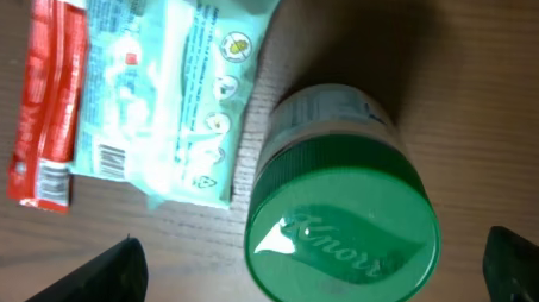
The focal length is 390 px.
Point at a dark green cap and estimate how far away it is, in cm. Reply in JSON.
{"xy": [343, 233], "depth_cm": 12.6}
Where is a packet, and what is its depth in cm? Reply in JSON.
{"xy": [39, 176], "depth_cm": 20.0}
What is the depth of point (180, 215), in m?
0.224
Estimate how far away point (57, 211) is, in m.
0.217
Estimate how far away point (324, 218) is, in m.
0.124
